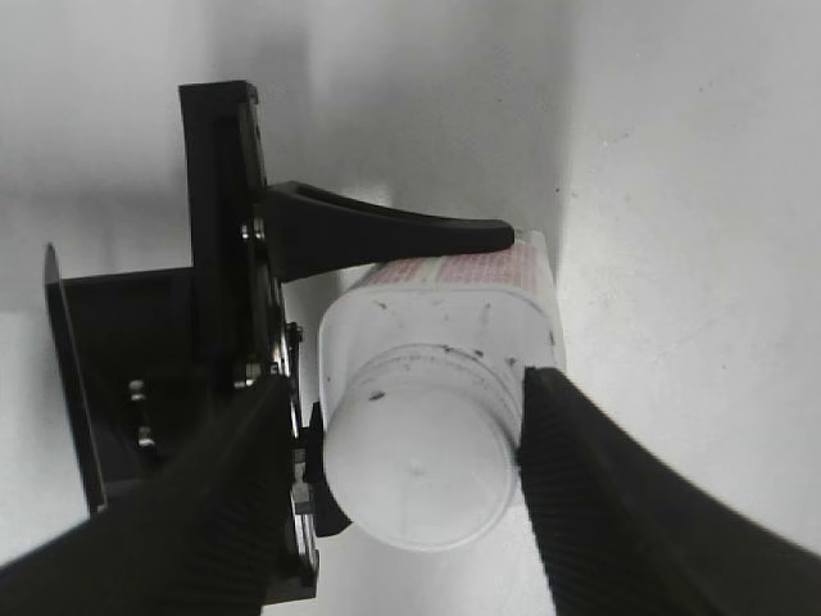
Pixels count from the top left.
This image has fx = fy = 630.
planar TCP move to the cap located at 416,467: Right 2 mm; down 8 mm.
